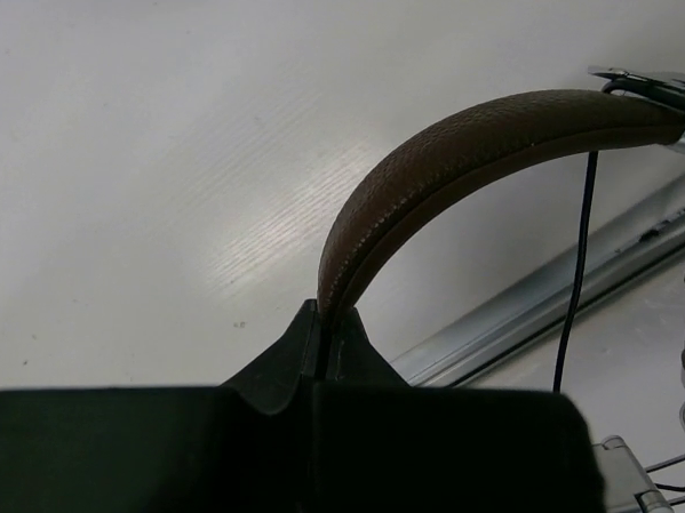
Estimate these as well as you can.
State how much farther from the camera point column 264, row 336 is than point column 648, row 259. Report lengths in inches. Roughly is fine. Approx. 2 inches
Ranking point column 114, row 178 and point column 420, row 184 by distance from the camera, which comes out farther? Point column 114, row 178
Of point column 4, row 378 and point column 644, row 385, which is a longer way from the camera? Point column 4, row 378
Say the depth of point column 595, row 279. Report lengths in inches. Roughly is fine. Approx. 11 inches
